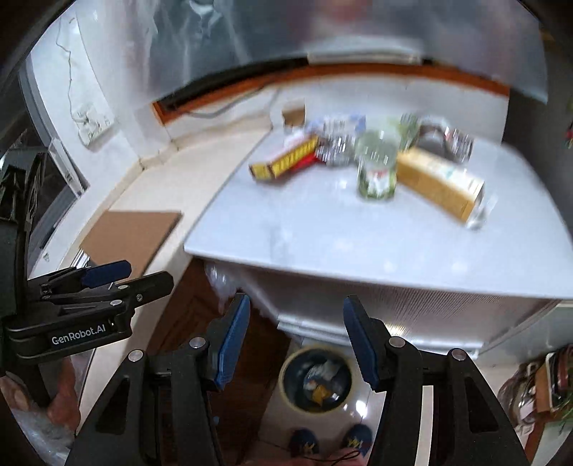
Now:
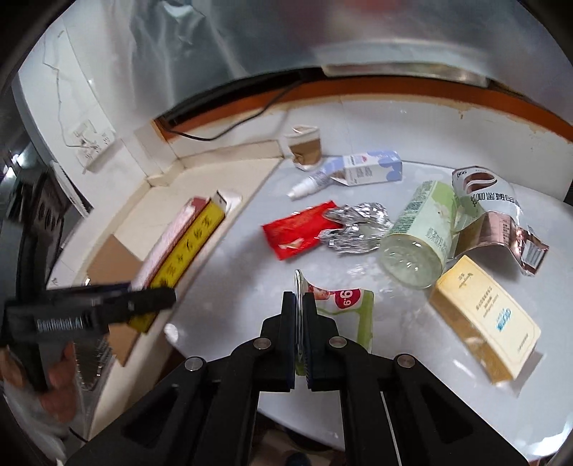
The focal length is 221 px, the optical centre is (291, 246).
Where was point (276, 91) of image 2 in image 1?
[272, 75]
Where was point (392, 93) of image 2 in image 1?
[357, 74]
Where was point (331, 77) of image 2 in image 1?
[312, 65]
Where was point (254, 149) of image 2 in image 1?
[248, 123]
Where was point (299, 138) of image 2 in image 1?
[290, 105]
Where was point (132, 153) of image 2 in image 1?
[128, 137]
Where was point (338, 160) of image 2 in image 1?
[319, 120]
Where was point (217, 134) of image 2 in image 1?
[218, 110]
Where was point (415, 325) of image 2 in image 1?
[391, 194]
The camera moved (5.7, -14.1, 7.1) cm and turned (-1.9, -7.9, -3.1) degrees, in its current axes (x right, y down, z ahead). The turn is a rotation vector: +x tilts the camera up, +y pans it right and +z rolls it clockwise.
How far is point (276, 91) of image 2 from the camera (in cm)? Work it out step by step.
Same point in image 1: (272, 75)
Lens distortion: too large to triangulate
Depth by eye ≈ 31.3 cm
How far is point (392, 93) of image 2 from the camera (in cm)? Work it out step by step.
Same point in image 1: (357, 74)
Lens distortion: too large to triangulate
Depth by eye ≈ 23.1 cm
